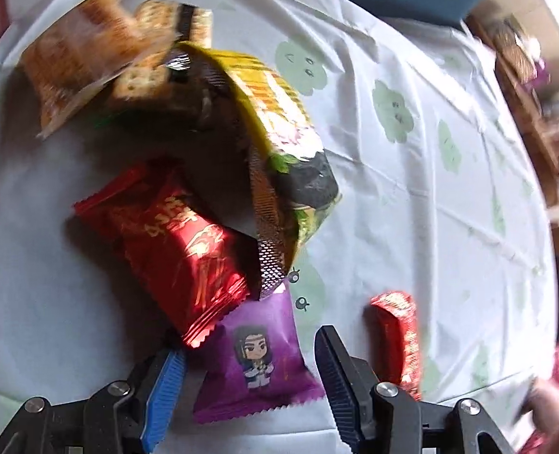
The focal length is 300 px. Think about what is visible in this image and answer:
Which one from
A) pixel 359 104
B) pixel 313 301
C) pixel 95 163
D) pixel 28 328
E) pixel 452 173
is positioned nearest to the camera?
pixel 28 328

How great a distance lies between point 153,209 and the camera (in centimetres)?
10.4

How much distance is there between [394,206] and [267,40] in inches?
6.05

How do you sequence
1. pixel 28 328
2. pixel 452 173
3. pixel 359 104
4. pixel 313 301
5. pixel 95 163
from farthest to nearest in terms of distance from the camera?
pixel 452 173, pixel 359 104, pixel 313 301, pixel 95 163, pixel 28 328

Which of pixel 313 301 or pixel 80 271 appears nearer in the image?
pixel 80 271

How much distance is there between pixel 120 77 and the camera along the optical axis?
0.11 metres

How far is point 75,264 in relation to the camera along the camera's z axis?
0.10 m

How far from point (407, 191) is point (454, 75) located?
0.59 m

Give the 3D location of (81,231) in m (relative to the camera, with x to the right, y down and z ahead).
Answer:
(-0.085, 0.001, 0.108)

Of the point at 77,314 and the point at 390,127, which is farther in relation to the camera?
the point at 390,127

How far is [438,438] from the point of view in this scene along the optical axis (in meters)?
0.06

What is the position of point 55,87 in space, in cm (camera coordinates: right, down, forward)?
(-9.7, -6.6, 9.4)

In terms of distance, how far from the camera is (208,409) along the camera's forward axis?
0.318 ft

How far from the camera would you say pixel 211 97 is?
0.432ft

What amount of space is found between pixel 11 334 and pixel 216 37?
0.685 feet

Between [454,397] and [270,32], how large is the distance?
1.097 feet

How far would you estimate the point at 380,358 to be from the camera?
0.16 m

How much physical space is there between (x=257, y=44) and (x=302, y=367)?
20.4 centimetres

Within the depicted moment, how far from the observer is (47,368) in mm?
85

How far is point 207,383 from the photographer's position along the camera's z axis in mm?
102

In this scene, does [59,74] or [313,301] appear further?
[313,301]

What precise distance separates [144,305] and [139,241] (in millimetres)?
31

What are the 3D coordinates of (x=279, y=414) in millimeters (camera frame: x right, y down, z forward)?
(2, 93, 127)
